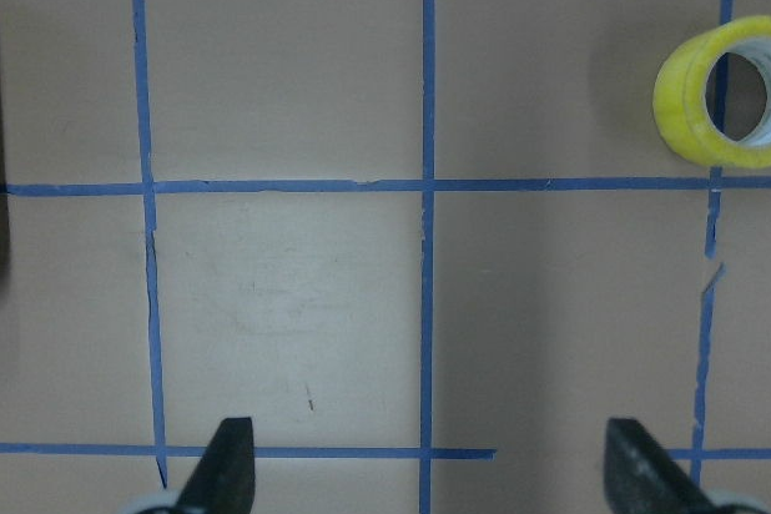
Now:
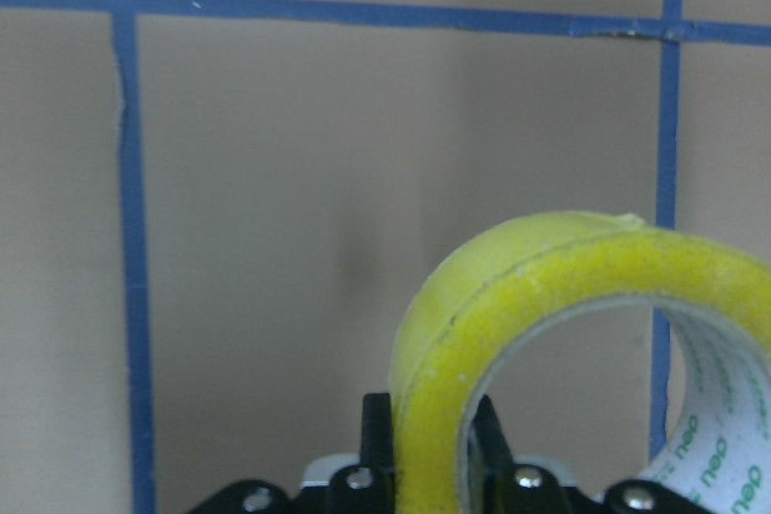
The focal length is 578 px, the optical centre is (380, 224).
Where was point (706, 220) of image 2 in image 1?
[753, 0]
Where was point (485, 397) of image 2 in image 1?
on the gripper
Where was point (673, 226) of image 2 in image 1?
[731, 4]
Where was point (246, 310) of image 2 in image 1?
[484, 53]
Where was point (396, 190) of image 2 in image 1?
out of view
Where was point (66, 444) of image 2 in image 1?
[393, 123]
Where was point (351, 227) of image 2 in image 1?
[540, 7]
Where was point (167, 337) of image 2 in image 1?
[444, 67]
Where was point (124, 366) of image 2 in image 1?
[422, 82]
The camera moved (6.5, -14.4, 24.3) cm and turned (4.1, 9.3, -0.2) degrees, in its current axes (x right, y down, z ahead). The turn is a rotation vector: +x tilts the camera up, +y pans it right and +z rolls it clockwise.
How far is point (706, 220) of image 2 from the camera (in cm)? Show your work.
In image 1: (753, 0)
Lens distortion: small
Without the rotation = (753, 0) rotated by (-4.1, -9.3, 0.2) degrees = (626, 64)
Disparity in y = 64 - 220 = -156 px
Pixels from centre = 64 - 224 = -160 px
Depth = (focal length × move down - pixels from centre × move ahead) / disparity = (578 × (-14.4) - (-160) × 24.3) / (-156) = (-8323.2 - (-3888)) / (-156) = -4435.2 / (-156) = 28.4 cm
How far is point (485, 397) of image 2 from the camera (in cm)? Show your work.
In image 1: it moves with the camera, so can't triangulate
Depth ≈ 15.5 cm
